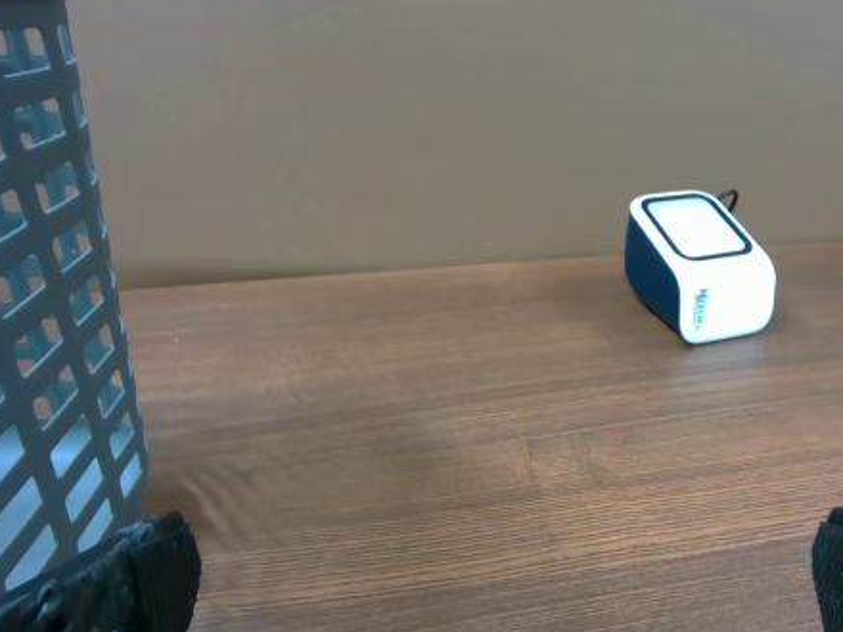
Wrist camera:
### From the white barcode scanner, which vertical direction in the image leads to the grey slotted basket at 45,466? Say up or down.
down

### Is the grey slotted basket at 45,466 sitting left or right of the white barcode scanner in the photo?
left

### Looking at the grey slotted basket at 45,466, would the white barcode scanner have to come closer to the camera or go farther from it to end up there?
closer

